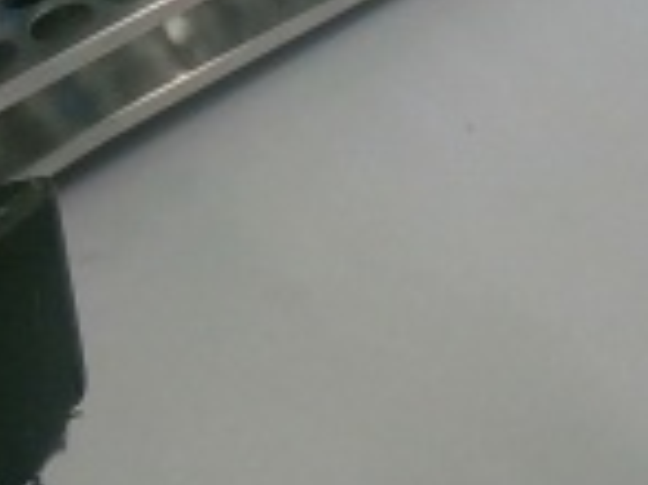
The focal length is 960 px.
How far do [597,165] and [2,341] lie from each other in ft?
0.661

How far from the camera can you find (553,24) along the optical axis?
0.980 ft

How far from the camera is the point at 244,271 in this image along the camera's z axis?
0.851 ft

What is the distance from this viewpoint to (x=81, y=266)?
0.904ft

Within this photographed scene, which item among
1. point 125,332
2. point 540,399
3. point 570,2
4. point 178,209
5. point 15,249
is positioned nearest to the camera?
point 15,249

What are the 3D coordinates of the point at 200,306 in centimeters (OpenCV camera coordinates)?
(-3.1, 1.6, 25.5)

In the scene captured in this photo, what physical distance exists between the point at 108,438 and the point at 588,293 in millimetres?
119

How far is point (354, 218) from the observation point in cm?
26.3

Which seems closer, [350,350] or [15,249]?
[15,249]

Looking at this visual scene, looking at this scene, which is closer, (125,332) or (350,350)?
(350,350)

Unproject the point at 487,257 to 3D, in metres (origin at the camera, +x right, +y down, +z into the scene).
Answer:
(0.042, 0.004, 0.242)

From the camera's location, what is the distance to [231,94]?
31.1 centimetres

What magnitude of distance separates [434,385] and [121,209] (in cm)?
11.5

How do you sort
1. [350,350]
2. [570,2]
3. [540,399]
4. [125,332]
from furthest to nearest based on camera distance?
[570,2]
[125,332]
[350,350]
[540,399]

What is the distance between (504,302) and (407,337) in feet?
0.083

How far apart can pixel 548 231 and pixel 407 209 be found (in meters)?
0.040

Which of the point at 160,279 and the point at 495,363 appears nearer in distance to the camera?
the point at 495,363

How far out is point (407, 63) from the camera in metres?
0.301

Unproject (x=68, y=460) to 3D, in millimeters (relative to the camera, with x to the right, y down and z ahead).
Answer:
(-58, 50, 233)

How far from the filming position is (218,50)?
29.9cm

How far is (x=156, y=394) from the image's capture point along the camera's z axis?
0.239 meters

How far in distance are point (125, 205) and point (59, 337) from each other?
20.3 centimetres

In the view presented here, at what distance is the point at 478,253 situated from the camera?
24.4cm
